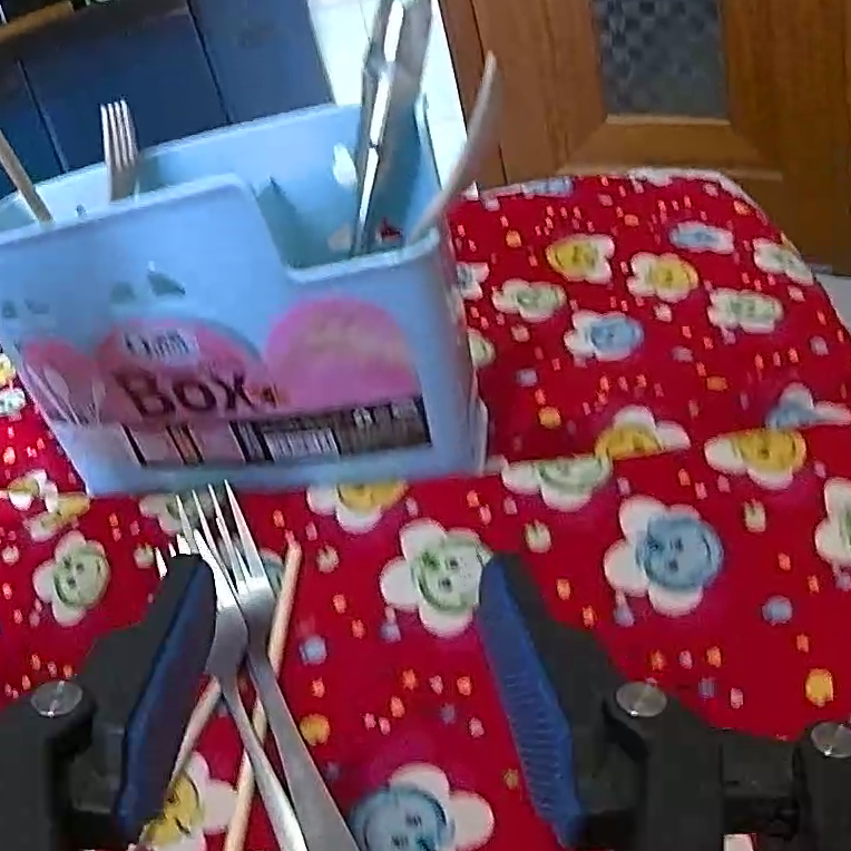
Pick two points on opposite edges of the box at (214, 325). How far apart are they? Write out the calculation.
Real span ≈ 14.1 cm
Edge pixels: (175, 143), (250, 486)
Span in pixels = √((250 - 175)² + (486 - 143)²) = 351 px
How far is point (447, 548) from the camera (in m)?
0.23
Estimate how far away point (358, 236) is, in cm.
24.0
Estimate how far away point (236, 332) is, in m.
0.22
